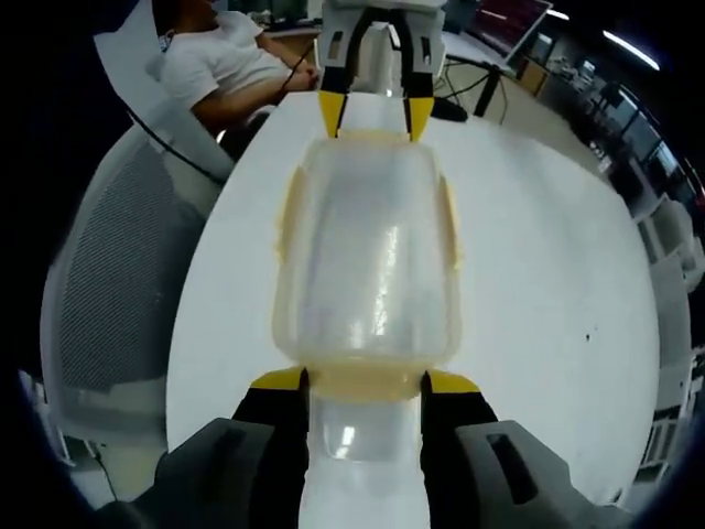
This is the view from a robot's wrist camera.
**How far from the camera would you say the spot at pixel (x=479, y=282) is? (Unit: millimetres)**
about 250 millimetres

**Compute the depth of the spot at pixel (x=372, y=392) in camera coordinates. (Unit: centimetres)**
about 11.1 centimetres

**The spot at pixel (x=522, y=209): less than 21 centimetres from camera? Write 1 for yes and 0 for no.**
0

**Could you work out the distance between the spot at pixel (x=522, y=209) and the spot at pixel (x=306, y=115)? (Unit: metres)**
about 0.420 metres

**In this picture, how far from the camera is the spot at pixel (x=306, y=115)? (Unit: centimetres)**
about 36.9 centimetres

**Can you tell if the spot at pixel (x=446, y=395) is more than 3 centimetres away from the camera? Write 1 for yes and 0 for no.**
1

